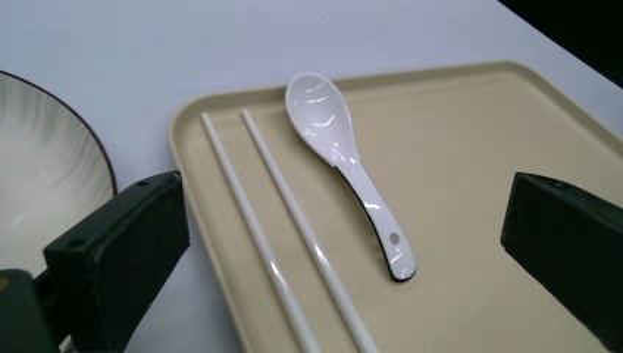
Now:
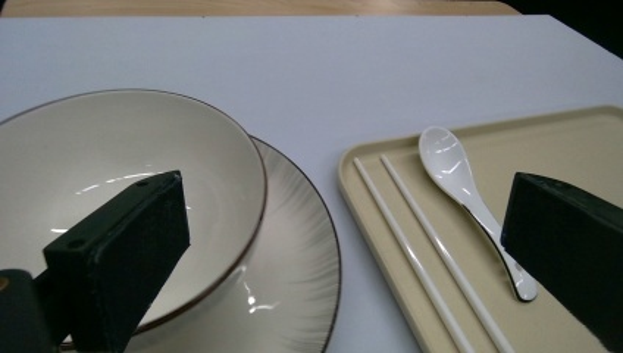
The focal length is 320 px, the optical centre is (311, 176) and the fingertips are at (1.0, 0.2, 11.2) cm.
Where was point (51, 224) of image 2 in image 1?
out of view
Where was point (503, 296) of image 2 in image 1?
[375, 277]
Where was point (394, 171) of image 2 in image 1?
[256, 129]
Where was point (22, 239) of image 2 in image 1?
out of view
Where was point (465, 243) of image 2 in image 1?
[335, 214]
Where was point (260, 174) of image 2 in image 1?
out of view
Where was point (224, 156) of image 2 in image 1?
out of view
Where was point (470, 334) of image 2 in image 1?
[325, 332]
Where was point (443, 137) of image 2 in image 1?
[316, 85]
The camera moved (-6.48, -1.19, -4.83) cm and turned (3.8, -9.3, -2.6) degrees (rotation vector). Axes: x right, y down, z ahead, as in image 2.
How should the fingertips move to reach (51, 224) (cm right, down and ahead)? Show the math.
Match in image 1: out of view, so can't triangulate
Estimated depth ≈ 16.8 cm
Right of the camera ≈ -13.8 cm
Down from the camera ≈ 2.5 cm
From the fingertips = (right, down, depth) − fingertips = (-13.8, 2.5, 16.8) − (1.0, 0.2, 11.2) = (-14.8, 2.3, 5.6) cm
Between the fingers? no
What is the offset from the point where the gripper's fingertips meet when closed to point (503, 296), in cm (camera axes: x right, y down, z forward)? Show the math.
Match in image 1: (375, 277)
Lens distortion: small
Without the rotation = (375, 277) rotated by (-3.8, 9.3, 2.6) degrees = (428, 311)
Shift in x = 428 − 503 = -75 px
Pixels from centre = 428 − 311 = 117 px
Depth = (focal length × move right − pixels from centre × move ahead) ÷ shift = (320 × (-6.48) − 117 × (-4.83)) ÷ (-75) = (-2073.6 − (-565.11)) ÷ (-75) = -1508.49 ÷ (-75) = 20.1 cm
Right of the camera = (x − centre x) × depth ÷ focal length = (503 − 311) × 20.1 ÷ 320 = 12.1 cm
Down from the camera = (y − centre y) × depth ÷ focal length = (296 − 176) × 20.1 ÷ 320 = 7.5 cm
From the fingertips = (right, down, depth) − fingertips = (12.1, 7.5, 20.1) − (1.0, 0.2, 11.2) = (11.1, 7.3, 8.9) cm
Between the fingers? no
